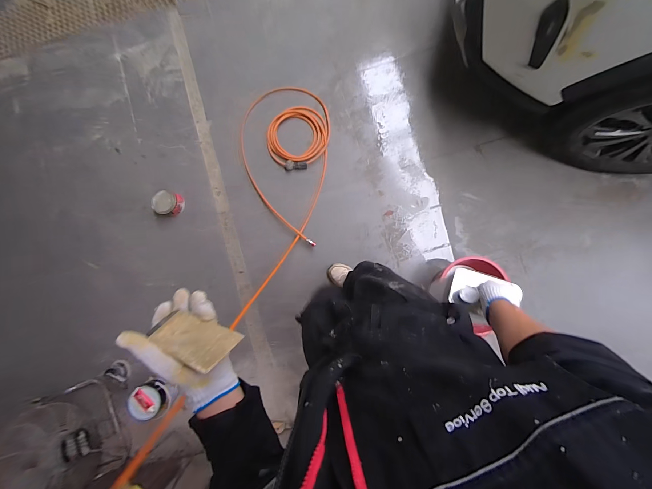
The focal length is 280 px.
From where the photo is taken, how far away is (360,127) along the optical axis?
144.2 centimetres

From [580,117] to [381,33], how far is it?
3.454 ft

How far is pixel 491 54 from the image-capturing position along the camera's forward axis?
1.07 meters

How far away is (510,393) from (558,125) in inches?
53.16

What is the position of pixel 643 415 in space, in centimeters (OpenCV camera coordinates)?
(19.3, 10.4, 16.8)

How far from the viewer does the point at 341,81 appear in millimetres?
1455

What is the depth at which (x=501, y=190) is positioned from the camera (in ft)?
4.47

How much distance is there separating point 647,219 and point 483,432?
1.75 metres

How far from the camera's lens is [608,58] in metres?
0.81

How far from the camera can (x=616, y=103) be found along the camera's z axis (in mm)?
951

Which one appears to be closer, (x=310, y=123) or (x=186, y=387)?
(x=186, y=387)

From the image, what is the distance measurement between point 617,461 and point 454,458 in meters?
0.09

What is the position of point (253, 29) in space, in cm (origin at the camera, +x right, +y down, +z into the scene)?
(-39.7, -118.6, 152.7)

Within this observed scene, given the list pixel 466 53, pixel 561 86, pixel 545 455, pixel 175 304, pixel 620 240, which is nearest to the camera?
pixel 545 455

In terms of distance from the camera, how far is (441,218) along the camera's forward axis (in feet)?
4.65

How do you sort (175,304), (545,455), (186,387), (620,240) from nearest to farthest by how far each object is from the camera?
(545,455), (186,387), (175,304), (620,240)

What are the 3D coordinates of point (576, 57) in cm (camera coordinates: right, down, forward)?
(75.9, -56.7, 83.9)

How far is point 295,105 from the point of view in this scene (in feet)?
4.78

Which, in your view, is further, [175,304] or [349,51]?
[349,51]

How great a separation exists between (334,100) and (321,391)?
147.3 cm

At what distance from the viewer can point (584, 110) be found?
40.40 inches

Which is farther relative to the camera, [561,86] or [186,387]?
[561,86]

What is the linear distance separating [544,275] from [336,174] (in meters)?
1.13
